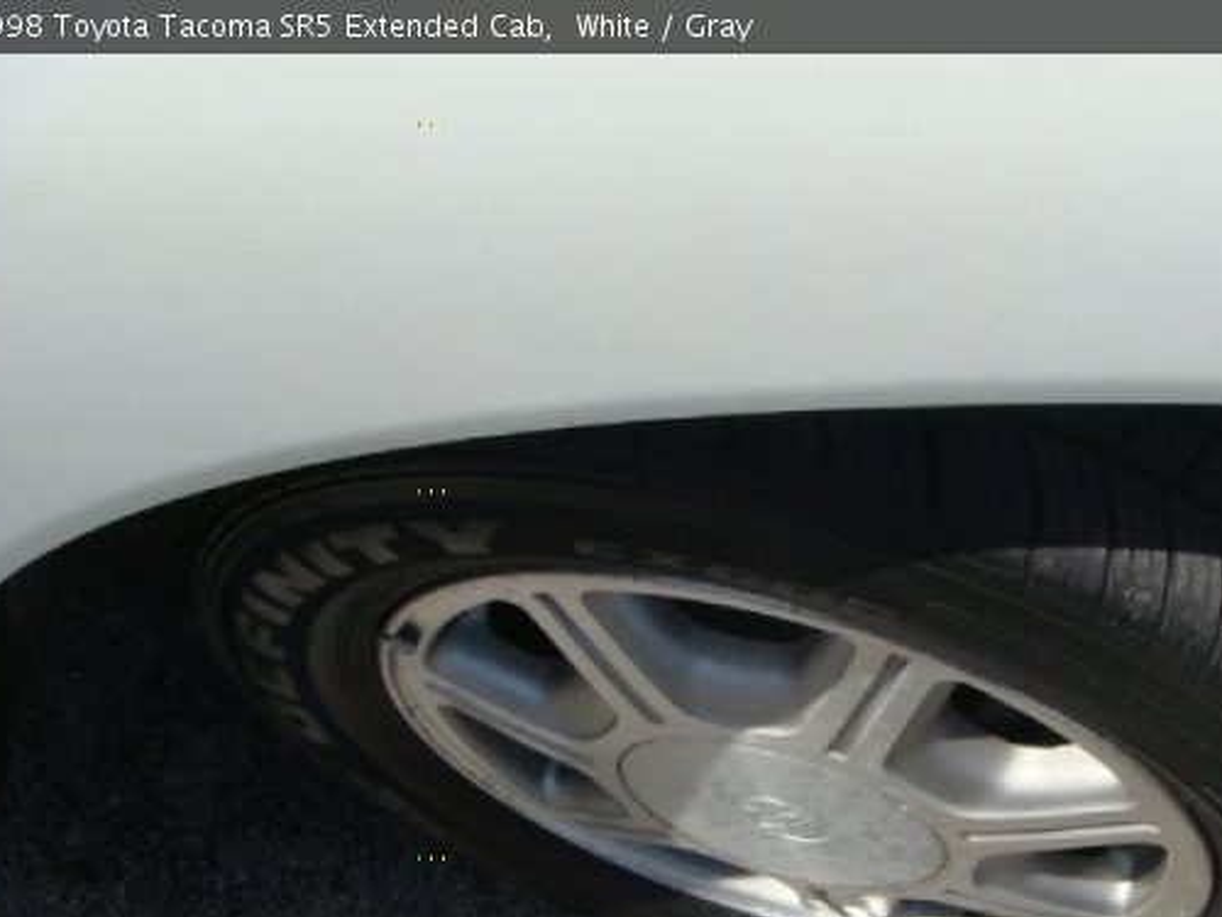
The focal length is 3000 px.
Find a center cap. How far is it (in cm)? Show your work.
Pixel: (783, 813)
Edges: (621, 764), (944, 859)
Span in the image = sqrt((944 - 621)**2 + (859 - 764)**2) = 337 px
True span ~ 15.4 cm
Distance from the camera = focal length * true span / span in the image = 3000 * 15.4 / 337 = 137.1 cm
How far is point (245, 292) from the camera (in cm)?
105.8
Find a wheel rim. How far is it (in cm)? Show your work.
Pixel: (797, 769)
Edges: (387, 637), (1208, 893)
Span in the image = sqrt((1208 - 387)**2 + (893 - 637)**2) = 860 px
True span ~ 38.6 cm
Distance from the camera = focal length * true span / span in the image = 3000 * 38.6 / 860 = 134.7 cm
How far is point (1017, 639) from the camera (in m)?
1.176
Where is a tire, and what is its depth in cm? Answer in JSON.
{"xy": [973, 575], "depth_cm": 115.0}
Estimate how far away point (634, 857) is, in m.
1.455
